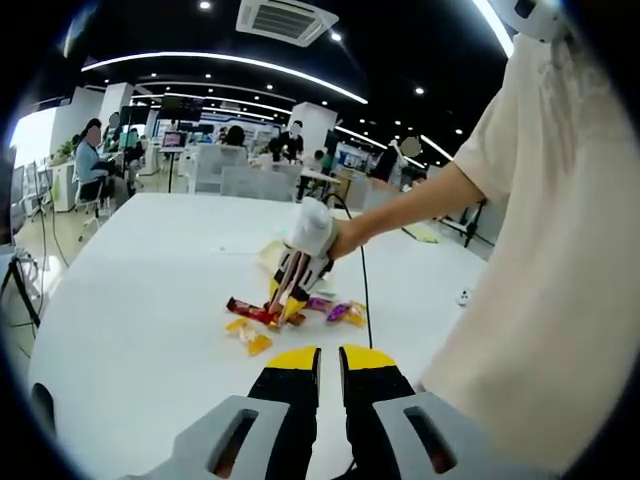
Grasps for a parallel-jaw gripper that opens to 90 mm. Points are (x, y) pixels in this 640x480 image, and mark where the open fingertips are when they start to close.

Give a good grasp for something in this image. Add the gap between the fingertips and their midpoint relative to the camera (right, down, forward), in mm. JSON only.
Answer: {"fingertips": [[340, 301], [344, 326]], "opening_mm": 84, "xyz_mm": [38, 149, 464]}

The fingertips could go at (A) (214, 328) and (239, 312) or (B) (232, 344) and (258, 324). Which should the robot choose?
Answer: B

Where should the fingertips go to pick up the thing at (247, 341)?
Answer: [[237, 345], [257, 331]]

